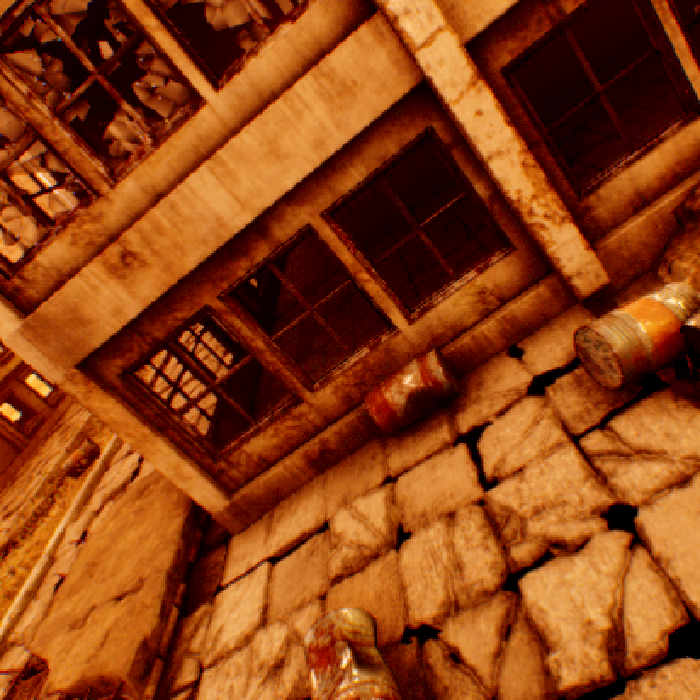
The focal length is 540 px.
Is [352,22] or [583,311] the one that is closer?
[352,22]

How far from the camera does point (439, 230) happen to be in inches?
347

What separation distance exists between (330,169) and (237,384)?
14.6 feet

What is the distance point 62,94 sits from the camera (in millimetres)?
8977

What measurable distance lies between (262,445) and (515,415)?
302cm

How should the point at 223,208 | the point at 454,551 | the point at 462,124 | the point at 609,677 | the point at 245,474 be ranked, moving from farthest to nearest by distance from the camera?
the point at 245,474, the point at 223,208, the point at 462,124, the point at 454,551, the point at 609,677

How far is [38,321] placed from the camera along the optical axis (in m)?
5.62

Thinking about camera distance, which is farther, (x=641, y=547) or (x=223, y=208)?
(x=223, y=208)

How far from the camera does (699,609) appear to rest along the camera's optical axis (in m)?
3.09

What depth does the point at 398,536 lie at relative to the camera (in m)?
4.97

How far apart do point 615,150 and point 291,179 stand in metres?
4.39

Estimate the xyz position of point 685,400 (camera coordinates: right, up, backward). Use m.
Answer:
(2.47, -0.35, -4.02)

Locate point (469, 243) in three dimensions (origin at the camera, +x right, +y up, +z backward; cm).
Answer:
(170, 154, -761)

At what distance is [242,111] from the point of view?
4.85 meters

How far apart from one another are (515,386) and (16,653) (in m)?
8.59

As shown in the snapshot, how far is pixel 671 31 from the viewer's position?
15.3 feet

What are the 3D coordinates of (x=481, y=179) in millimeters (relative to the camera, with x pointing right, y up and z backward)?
(1298, 1698, -5218)

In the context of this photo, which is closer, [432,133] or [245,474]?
[432,133]

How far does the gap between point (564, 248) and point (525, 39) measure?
2.00 metres

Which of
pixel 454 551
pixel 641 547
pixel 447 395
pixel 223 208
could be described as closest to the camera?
pixel 641 547

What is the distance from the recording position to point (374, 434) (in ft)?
21.1

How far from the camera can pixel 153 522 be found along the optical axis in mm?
7597

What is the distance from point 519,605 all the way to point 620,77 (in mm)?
4641
